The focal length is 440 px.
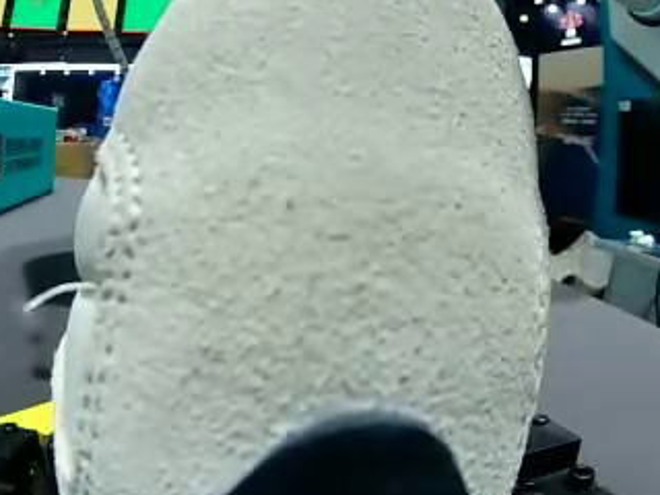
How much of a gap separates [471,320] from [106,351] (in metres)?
0.044

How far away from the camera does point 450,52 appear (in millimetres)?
57

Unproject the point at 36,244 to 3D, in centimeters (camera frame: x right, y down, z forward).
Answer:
(-25.9, -0.2, 32.5)

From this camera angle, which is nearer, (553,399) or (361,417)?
(361,417)

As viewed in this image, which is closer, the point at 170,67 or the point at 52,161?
the point at 170,67

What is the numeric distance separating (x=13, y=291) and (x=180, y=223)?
9.71 inches

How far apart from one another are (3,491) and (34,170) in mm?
608

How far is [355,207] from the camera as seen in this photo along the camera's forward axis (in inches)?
1.96

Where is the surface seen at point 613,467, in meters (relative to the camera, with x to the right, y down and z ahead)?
(0.115, 0.085, 0.129)

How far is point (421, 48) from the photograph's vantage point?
56 mm

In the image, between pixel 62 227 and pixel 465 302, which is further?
pixel 62 227

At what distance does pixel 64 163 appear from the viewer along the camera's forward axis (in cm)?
268.6

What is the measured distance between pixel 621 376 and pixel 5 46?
5.664 meters

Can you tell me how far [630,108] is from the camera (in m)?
1.064

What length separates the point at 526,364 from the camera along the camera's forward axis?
2.14 inches

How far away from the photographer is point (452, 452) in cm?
4.9

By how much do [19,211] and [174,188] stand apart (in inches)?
21.33

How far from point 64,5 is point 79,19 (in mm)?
286

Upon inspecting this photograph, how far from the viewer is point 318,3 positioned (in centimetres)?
5.4

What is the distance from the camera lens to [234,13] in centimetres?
5.2

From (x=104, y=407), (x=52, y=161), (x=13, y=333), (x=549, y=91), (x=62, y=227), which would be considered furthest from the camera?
(x=549, y=91)

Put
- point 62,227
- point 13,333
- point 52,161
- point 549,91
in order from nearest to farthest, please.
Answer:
point 13,333, point 62,227, point 52,161, point 549,91

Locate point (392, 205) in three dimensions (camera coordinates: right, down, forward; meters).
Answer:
(0.007, -0.005, 0.051)
